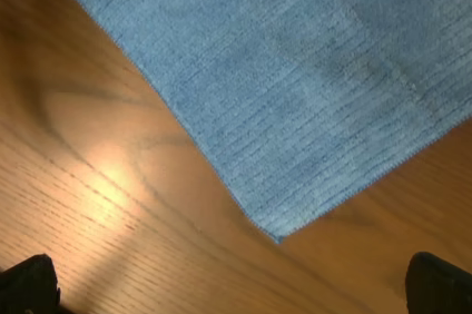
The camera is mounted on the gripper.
Question: how far sideways is the blue cloth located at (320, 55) from the tool tip
Give it in inches. Roughly is fine.
Answer: My estimate is 3 inches to the right.

Question: From the fingertips, how far forward (along the gripper axis) is the blue cloth? Give it in inches. Roughly is fine.
Answer: 8 inches.

